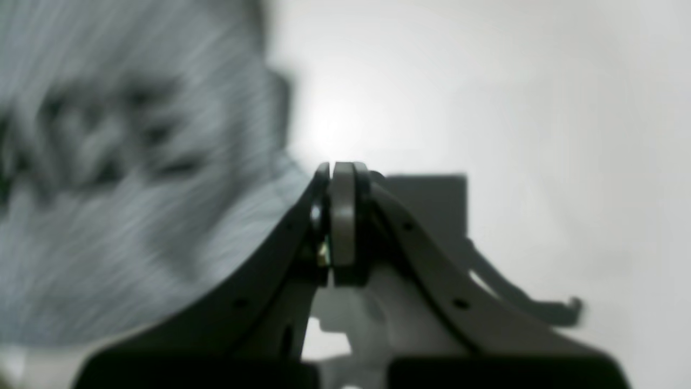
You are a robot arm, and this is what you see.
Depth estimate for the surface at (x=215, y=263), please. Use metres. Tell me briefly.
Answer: The estimated depth of the surface at (x=215, y=263) from the camera is 0.146 m.
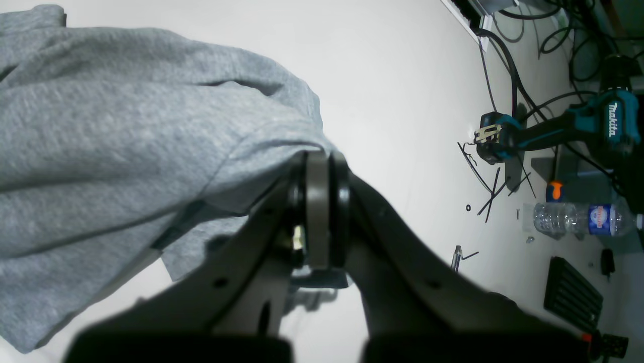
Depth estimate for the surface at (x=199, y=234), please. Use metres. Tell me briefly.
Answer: The estimated depth of the surface at (x=199, y=234) from the camera is 0.200 m.
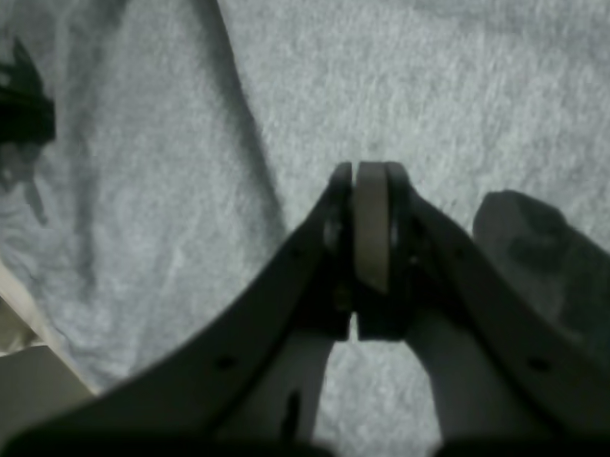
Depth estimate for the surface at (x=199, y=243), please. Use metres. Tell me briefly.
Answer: The estimated depth of the surface at (x=199, y=243) from the camera is 0.265 m.
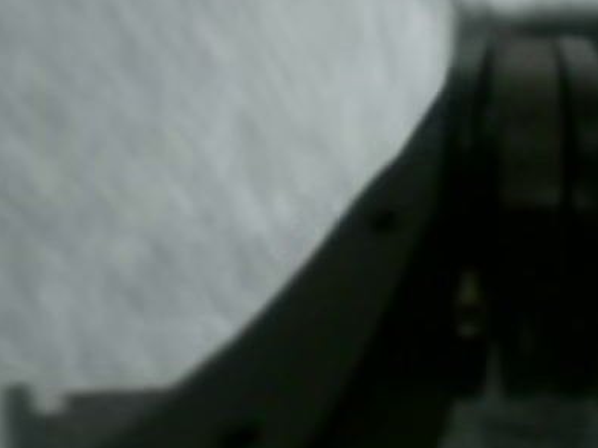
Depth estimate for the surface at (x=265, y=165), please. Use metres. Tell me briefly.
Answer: The estimated depth of the surface at (x=265, y=165) from the camera is 0.144 m.
